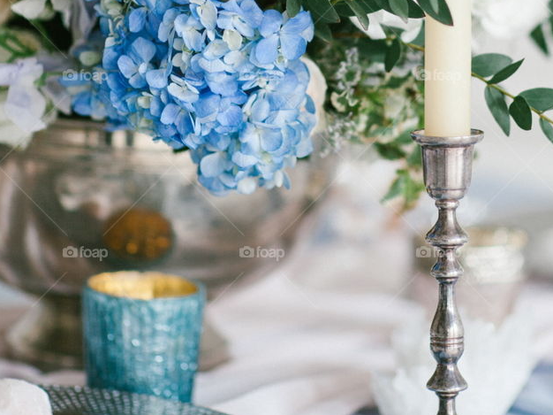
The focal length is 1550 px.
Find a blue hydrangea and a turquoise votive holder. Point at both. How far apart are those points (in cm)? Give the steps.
Blue hydrangea: pixel (193, 49), depth ≈ 82.6 cm
Turquoise votive holder: pixel (142, 332), depth ≈ 92.7 cm
Offset in the image plane ≈ 17.6 cm
Depth offset = 92.7 - 82.6 = 10.1 cm
Total distance = sqrt(offset in the image plane^2 + depth offset^2) = sqrt(17.6^2 + 10.1^2) = 20.3 cm
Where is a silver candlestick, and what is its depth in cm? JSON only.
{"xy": [448, 348], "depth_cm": 82.6}
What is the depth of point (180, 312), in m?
0.934
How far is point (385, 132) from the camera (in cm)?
98.0
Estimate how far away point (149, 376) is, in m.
0.932
